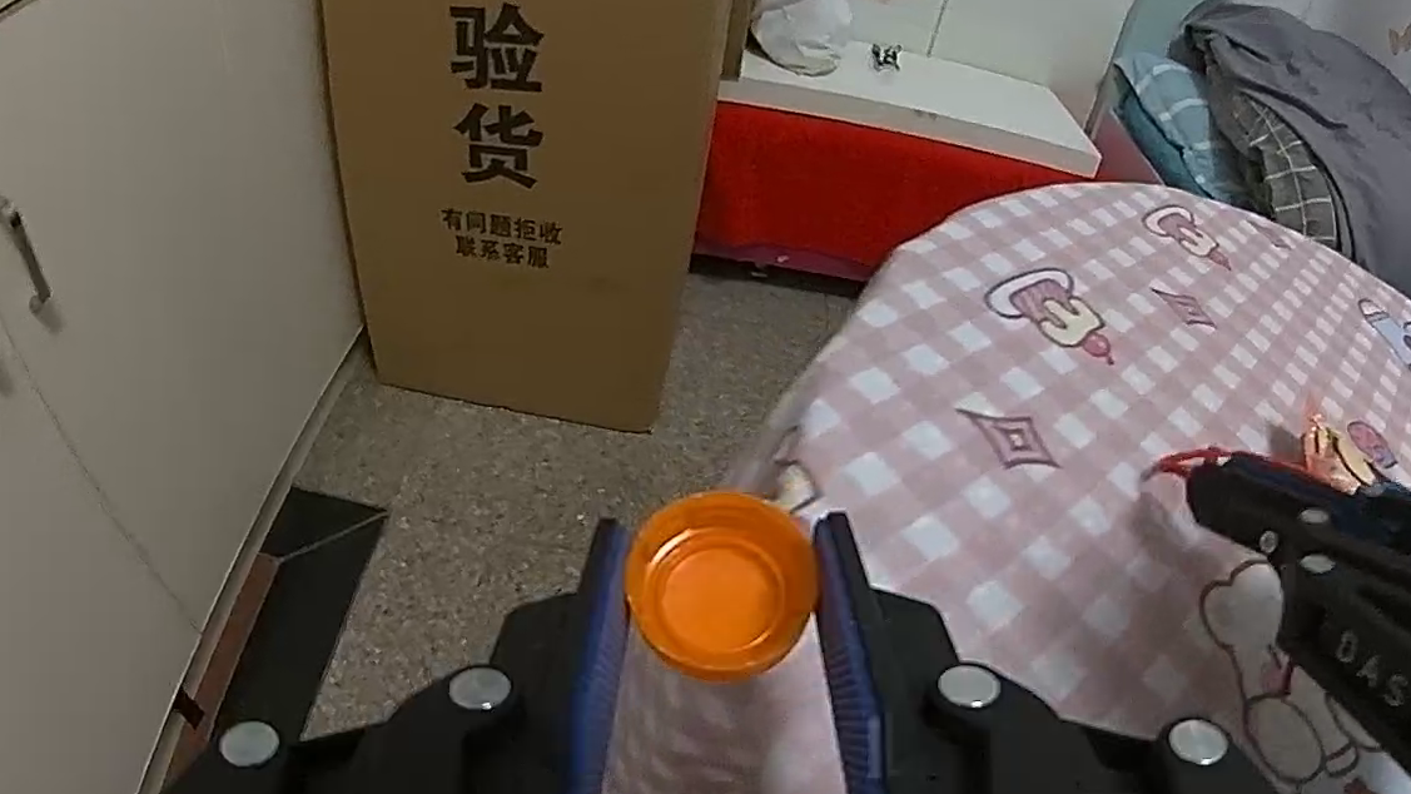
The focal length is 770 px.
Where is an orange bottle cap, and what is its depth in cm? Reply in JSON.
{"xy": [720, 604], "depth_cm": 10.8}
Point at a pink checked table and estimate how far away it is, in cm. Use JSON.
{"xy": [1062, 413], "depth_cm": 22.8}
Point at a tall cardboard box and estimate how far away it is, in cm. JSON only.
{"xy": [523, 98], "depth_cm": 77.4}
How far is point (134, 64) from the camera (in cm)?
46.7
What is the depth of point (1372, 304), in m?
0.336
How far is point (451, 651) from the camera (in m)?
0.811
